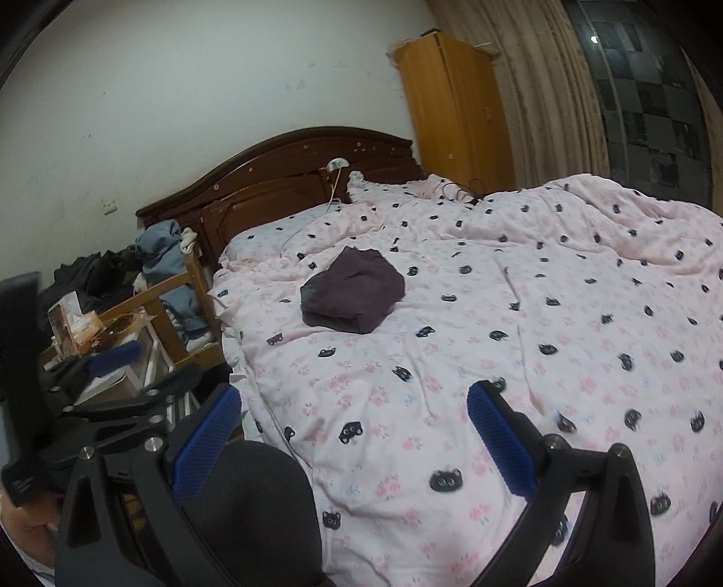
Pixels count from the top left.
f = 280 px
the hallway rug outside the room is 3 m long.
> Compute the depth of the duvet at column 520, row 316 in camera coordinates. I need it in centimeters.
43.9 centimeters
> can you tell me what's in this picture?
a gripper with blue pads is held over a bed with pale pink patterned bedding and a dark folded cloth on it, with a wooden headboard, a wardrobe and curtains behind.
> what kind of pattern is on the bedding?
it has little black cat-like faces and pink floral-looking prints on a pale background.
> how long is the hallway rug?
the hallway rug is 3 m long.
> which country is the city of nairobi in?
nairobi is in kenya.
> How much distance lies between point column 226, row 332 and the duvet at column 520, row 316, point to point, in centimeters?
64.0 centimeters
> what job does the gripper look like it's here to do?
probably picking up or folding the dark cloth
